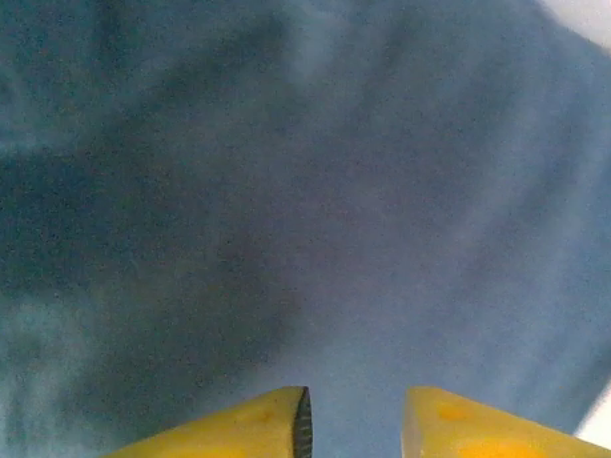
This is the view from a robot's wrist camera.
How much farther from the viewer is the spot at (366,317) than the spot at (29,318)?
A. 4.5 cm B. 2.4 cm

A

How far away does the spot at (296,17) sit from the point where this was shot?
A. 16.5 cm B. 8.5 cm

B

Quick one: the spot at (119,219) or the spot at (589,242), which is farther out from the camera?
A. the spot at (589,242) B. the spot at (119,219)

A

What is the direct line distance between the spot at (268,230) and the spot at (589,242)?
A. 12.2 cm B. 26.4 cm

A

Depth of the spot at (236,181) from the viewer?
A. 6.9 cm B. 10.0 cm

B

what is distance of the spot at (268,230) to the camera
A. 20.9 cm B. 11.2 cm C. 39.3 cm

B

How far is the spot at (296,17) away from the spot at (366,317)?
A. 8.7 cm B. 4.6 cm C. 1.3 cm D. 2.4 cm

A

